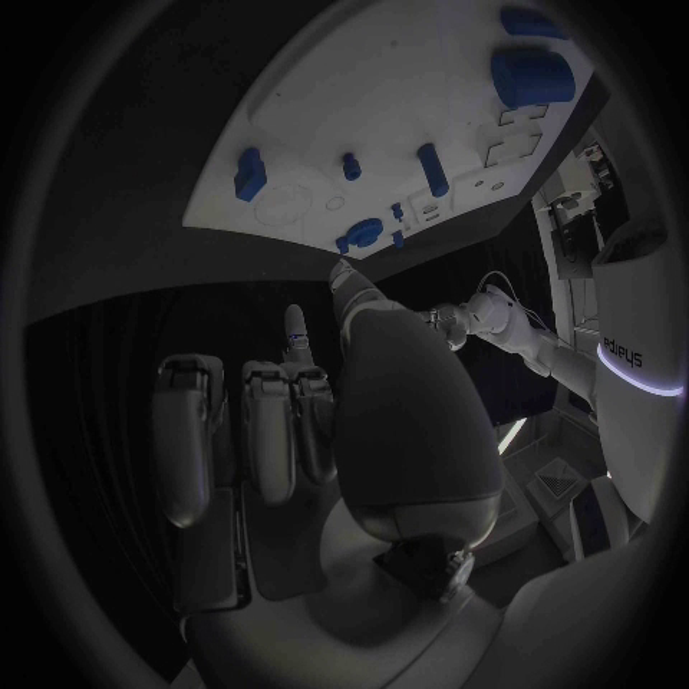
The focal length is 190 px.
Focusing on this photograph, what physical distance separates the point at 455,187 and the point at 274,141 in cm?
23.8

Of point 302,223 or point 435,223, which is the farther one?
point 435,223

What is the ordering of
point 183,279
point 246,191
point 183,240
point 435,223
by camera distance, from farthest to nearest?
1. point 435,223
2. point 183,279
3. point 183,240
4. point 246,191

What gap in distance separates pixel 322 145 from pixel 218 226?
0.125 metres

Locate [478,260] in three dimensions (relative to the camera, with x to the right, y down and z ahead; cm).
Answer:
(96.6, -46.9, 110.2)

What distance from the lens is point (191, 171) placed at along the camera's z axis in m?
0.095

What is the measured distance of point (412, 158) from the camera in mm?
138

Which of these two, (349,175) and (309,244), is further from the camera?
(309,244)

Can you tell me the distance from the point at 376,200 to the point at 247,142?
0.172m

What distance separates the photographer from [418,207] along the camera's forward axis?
0.247 metres

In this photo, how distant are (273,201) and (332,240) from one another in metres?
0.150

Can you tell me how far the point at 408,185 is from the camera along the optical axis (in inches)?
7.97

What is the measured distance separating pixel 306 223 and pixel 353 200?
0.064m

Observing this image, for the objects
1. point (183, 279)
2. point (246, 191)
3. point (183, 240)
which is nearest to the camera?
point (246, 191)

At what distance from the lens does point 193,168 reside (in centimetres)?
9.4

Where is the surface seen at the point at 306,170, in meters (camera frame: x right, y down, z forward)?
(-0.030, -0.122, 0.141)

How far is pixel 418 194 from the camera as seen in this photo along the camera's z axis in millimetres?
220

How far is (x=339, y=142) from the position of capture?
0.108m

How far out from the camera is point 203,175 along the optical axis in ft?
0.334

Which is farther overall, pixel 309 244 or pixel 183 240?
pixel 309 244

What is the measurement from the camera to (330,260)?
407 mm

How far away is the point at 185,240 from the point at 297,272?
0.855ft

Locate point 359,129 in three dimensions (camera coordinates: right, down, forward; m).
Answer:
(0.013, -0.118, 0.101)
